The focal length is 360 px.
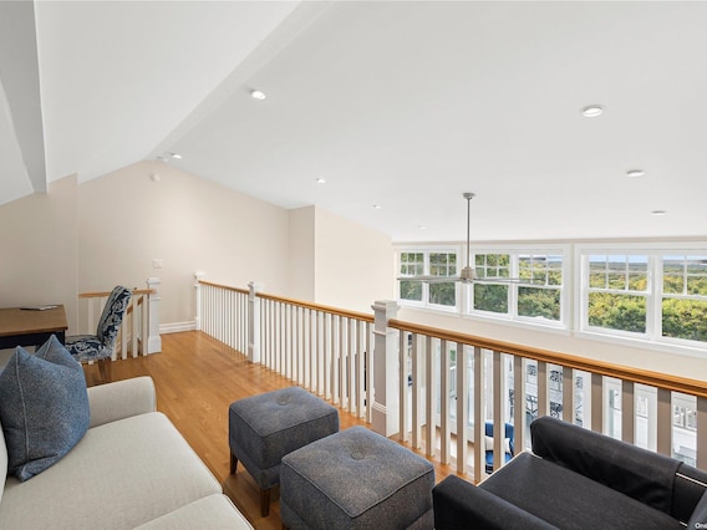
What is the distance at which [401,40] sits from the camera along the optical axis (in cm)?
229

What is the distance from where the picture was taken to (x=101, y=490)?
3.96ft

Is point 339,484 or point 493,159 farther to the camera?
point 493,159

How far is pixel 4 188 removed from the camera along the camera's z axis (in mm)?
2733

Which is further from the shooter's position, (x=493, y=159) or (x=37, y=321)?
(x=493, y=159)

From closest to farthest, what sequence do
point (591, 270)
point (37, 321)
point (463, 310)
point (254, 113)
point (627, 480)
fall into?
point (627, 480), point (37, 321), point (254, 113), point (591, 270), point (463, 310)

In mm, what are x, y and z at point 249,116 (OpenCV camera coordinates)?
(-1041, -1483, 3566)

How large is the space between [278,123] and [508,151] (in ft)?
7.47

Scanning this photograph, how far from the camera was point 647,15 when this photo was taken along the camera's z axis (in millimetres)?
1926

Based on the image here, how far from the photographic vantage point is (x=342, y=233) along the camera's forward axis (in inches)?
270

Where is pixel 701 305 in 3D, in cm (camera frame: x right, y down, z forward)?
(465, 54, 501)

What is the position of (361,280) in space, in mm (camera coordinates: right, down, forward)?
(152, 314, 7354)

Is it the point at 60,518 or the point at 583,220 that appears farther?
the point at 583,220

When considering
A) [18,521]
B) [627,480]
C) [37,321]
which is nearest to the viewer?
[18,521]

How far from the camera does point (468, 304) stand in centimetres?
725

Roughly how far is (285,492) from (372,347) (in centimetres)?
131

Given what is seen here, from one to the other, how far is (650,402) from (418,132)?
15.1 ft

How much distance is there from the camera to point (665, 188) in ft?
12.3

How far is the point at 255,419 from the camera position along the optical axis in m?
1.85

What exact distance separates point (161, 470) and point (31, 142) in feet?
6.02

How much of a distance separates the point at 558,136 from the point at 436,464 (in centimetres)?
279

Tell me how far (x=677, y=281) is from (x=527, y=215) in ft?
7.55

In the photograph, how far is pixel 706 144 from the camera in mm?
2955
